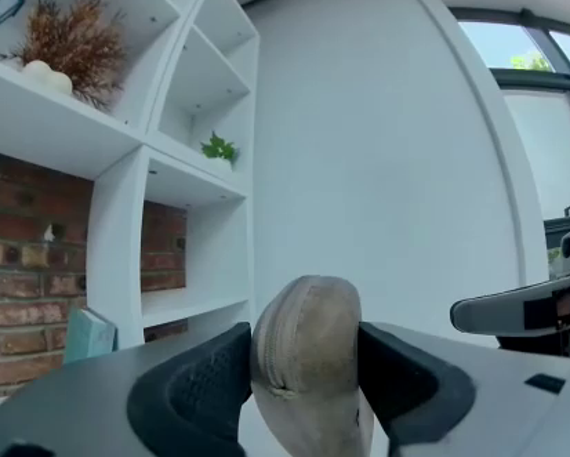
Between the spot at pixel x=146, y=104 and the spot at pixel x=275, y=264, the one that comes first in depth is the spot at pixel x=146, y=104.
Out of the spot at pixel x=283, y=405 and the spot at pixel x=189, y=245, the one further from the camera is the spot at pixel x=189, y=245.
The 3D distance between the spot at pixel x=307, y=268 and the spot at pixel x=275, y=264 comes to 11 cm.
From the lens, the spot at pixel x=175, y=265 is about 65 cm away.
